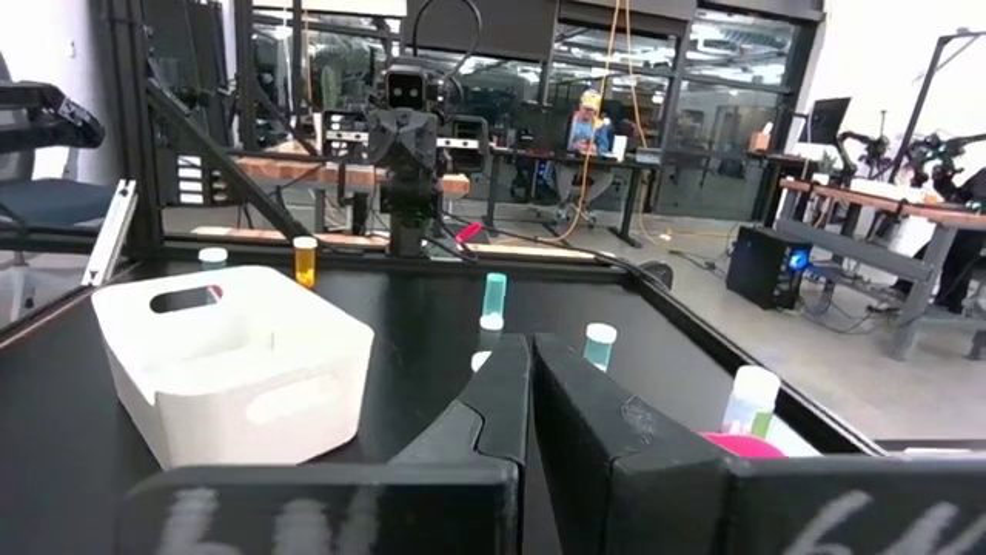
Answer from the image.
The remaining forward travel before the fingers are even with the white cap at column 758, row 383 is 24.3 cm.
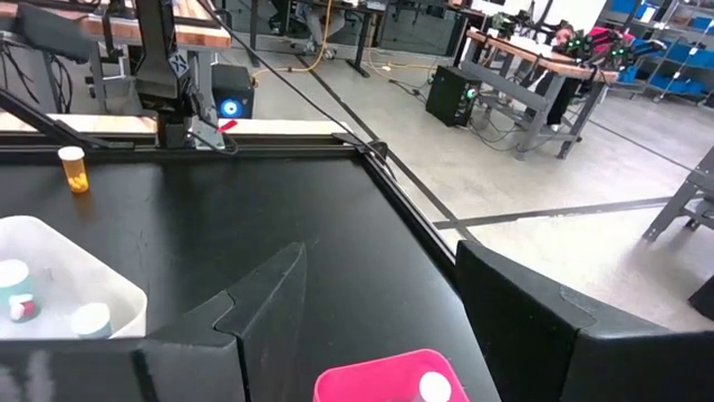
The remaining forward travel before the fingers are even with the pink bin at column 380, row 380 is 14.5 cm.
